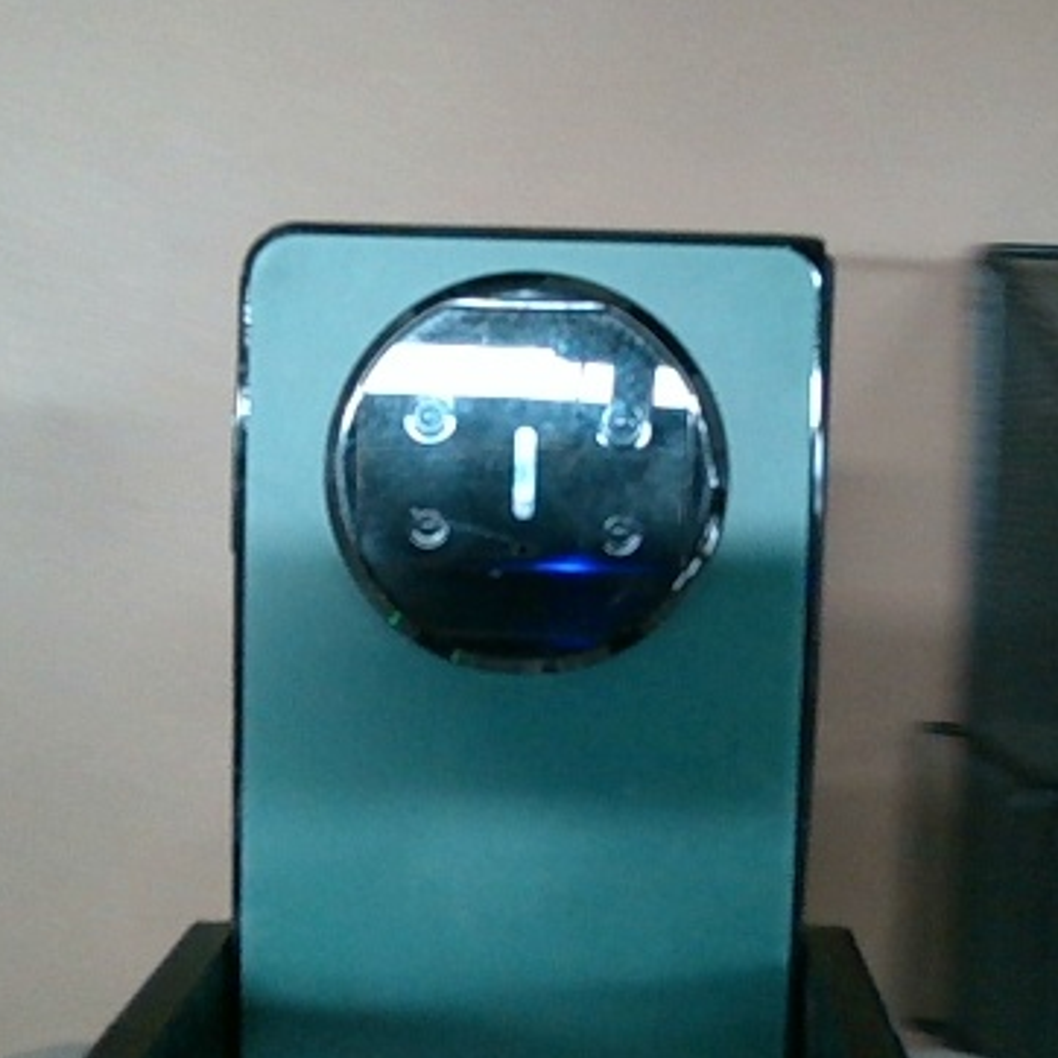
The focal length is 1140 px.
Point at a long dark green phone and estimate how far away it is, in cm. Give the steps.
Position in the image: (533, 451)
Edge pixels: (237, 739), (807, 752)
Apparent span = √((807 − 237)² + (752 − 739)²) = 570 px
True span ≈ 6.9 cm
Depth = focal length × true span / apparent span = 1140 × 6.9 / 570 = 13.8 cm
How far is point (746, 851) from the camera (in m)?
0.136
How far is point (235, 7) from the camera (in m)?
0.282
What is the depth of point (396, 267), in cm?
13.4
